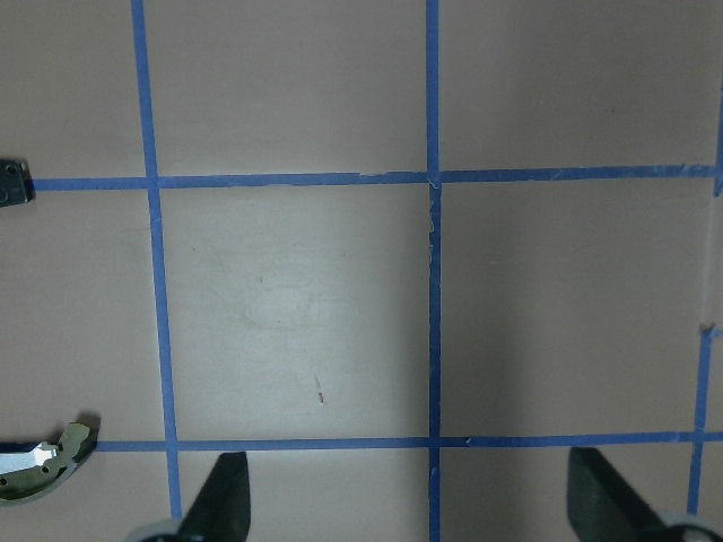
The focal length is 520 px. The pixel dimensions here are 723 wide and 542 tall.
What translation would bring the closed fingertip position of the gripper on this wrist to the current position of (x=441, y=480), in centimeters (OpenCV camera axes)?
(5.9, 13.5, 32.7)

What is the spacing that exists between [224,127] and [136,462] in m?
0.317

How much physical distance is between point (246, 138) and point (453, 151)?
6.87 inches

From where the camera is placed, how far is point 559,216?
449 millimetres

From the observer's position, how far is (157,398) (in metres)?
0.476

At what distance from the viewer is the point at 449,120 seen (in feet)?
1.436

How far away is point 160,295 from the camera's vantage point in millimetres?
462

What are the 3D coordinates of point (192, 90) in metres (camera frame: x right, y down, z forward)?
(-0.143, -0.152, 0.436)

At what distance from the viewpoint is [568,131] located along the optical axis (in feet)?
1.438

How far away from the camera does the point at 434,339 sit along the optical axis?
0.466 meters

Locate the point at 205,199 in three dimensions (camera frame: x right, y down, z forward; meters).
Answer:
(-0.137, -0.063, 0.449)

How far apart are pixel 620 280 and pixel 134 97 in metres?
0.443

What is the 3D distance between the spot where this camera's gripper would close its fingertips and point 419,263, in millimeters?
305

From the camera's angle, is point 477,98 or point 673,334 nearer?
point 477,98

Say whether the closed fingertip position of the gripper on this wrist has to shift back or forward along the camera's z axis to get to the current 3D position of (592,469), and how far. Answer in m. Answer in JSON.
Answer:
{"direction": "back", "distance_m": 0.030}

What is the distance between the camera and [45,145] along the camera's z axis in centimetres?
44.3

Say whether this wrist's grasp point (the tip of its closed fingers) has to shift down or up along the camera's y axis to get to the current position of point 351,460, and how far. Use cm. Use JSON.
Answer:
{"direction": "down", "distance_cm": 11.6}

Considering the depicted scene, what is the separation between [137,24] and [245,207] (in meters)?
0.171

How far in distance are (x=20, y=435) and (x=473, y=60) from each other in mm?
524

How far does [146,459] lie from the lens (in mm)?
486

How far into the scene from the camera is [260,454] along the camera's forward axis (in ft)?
1.589

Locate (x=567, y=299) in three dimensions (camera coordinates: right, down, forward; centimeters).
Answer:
(17.8, 2.3, 46.0)

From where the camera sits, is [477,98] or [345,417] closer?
[477,98]

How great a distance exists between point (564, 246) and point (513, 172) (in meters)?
0.079
